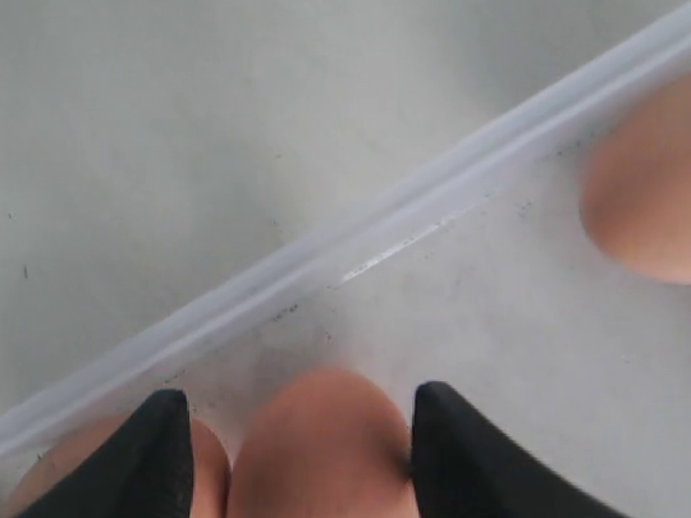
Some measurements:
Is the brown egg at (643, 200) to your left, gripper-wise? no
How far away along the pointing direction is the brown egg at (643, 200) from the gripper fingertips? Approximately 18mm.
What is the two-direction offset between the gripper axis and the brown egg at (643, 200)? 67mm to the right / 41mm up.
